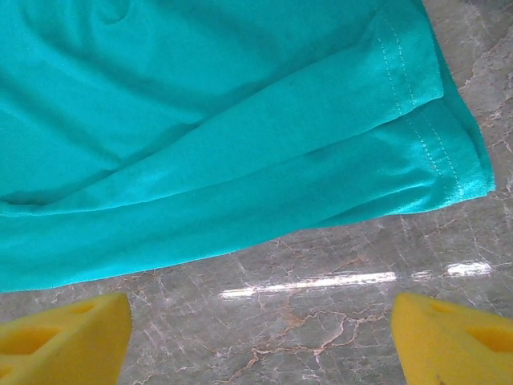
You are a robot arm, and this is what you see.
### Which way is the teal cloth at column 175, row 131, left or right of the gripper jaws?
left

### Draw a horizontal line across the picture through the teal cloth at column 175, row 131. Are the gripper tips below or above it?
below

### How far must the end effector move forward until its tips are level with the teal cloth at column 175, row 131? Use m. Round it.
about 0.13 m

